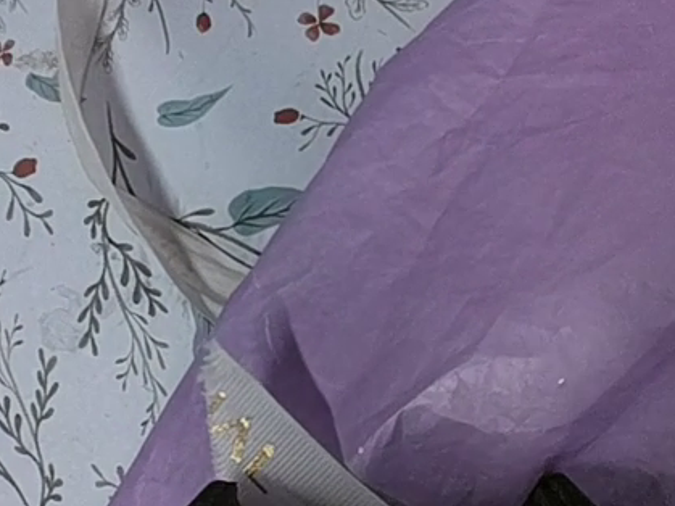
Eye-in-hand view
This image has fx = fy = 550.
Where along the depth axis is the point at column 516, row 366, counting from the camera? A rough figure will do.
Approximately 3in.
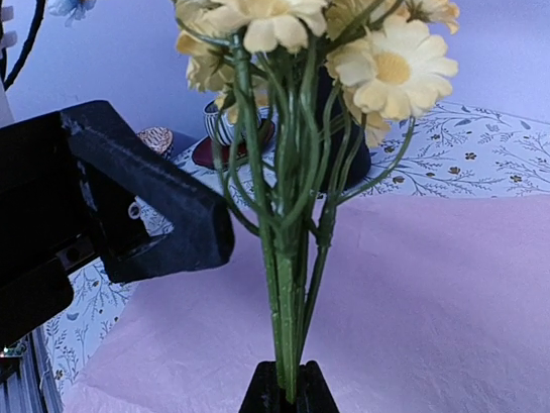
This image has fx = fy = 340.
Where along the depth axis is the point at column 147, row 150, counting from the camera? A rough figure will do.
Approximately 3in.
